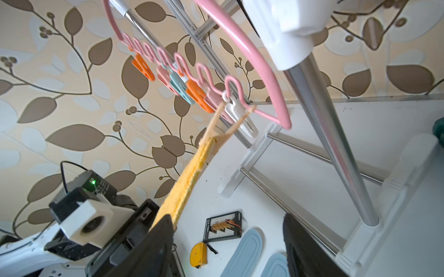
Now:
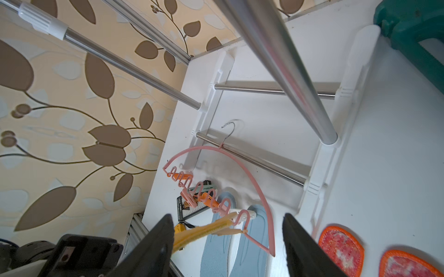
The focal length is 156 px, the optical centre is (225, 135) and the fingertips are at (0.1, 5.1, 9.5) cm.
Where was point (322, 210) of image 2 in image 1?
out of view
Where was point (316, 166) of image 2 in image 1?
[352, 241]
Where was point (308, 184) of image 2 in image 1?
[341, 256]
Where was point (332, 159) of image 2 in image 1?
[370, 242]
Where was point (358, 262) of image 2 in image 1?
out of view
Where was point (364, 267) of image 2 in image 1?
out of view
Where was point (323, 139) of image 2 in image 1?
[364, 218]
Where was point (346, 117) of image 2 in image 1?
[390, 206]
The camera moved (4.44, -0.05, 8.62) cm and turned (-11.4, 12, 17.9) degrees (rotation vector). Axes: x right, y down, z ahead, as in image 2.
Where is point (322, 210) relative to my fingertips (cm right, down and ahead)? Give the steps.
Same point in image 1: out of view, so can't triangulate
Estimated depth ≈ 25.3 cm
Right of the camera ≈ 15.7 cm
Down from the camera ≈ 11.5 cm
Offset = (right, down, depth) - fingertips = (15.7, 11.5, 25.3) - (0.1, 5.1, 9.5) = (15.6, 6.4, 15.8) cm
Would the fingertips close on that exact spot? no
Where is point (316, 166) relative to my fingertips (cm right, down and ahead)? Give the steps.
Same point in image 1: (352, 241)
Lens distortion: small
With the camera's turn undone = (352, 241) rotated by (11.4, -12, -17.9) degrees = (314, 161)
Disparity in y = 161 - 166 = -5 px, too small to triangulate
Estimated depth ≈ 25.5 cm
Right of the camera ≈ 14.9 cm
Down from the camera ≈ 4.7 cm
Offset = (right, down, depth) - fingertips = (14.9, 4.7, 25.5) - (0.1, 5.1, 9.5) = (14.8, -0.4, 16.0) cm
Would the fingertips close on that exact spot? no
